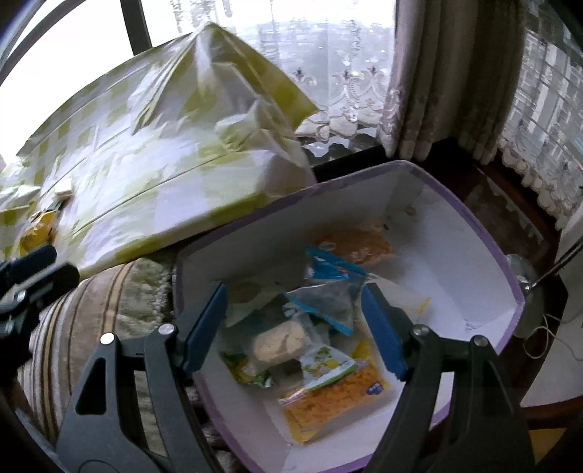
Prompt: Where in the image do you see the tablecloth, and how far from the camera (in cm)? It may not be in the frame, in which case answer "can't see it".
Response: (x=164, y=175), 22.9cm

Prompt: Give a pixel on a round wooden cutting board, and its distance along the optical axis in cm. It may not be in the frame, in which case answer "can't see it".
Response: can't see it

Prompt: Point to a cracker pack. It may not be in the frame, in which case answer "can't see it".
Response: (x=339, y=400)

Prompt: Depth of point (x=300, y=308) from the viewer? Give it in cm. Just the number.
Response: 22.0

Prompt: For the log: distance between point (x=404, y=356) and point (x=366, y=259)? Give it in cm. Just the number.
Response: 20.0

